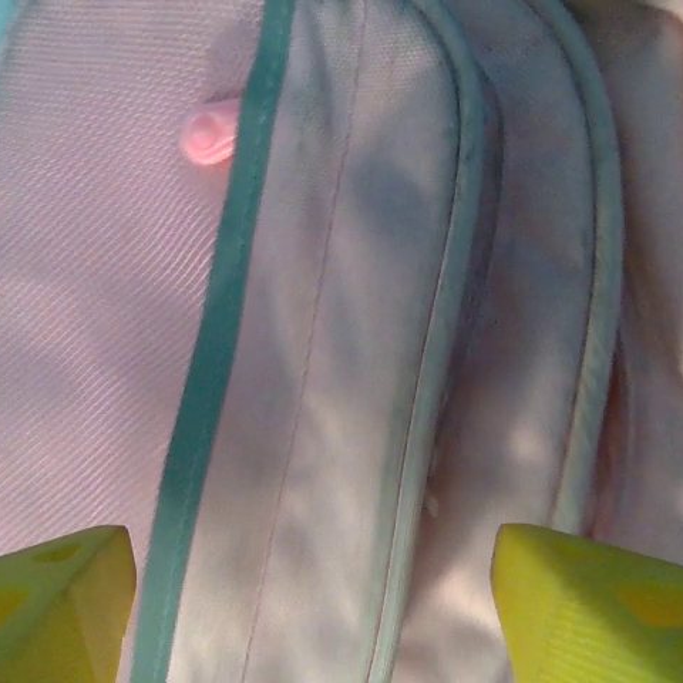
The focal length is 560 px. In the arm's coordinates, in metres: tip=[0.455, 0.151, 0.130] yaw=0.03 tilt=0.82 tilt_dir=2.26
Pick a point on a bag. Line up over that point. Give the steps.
Bag: pixel (309, 355)
Where the gripper would land: (370, 535)
Gap right in the image ≈ -0.011 m
Gap up in the image ≈ 0.036 m
Image right, in the arm's axes = (cos(yaw), sin(yaw)) = (cos(0.03), sin(0.03)) = (1.000, 0.030)
Image up, in the arm's axes = (-sin(yaw), cos(yaw)) = (-0.030, 1.000)
Move = gap right × image right + gap up × image up = -0.011 × (1.000, 0.030) + 0.036 × (-0.030, 1.000) = (-0.012, 0.036) m
New position = tip + move = (0.455, 0.151) + (-0.012, 0.036) = (0.443, 0.187) m
Length of the move = √((-0.012)² + 0.036²) = 0.038 m
Already lined up (within 0.02 m)? 0.038 ≥ 0.02, so no
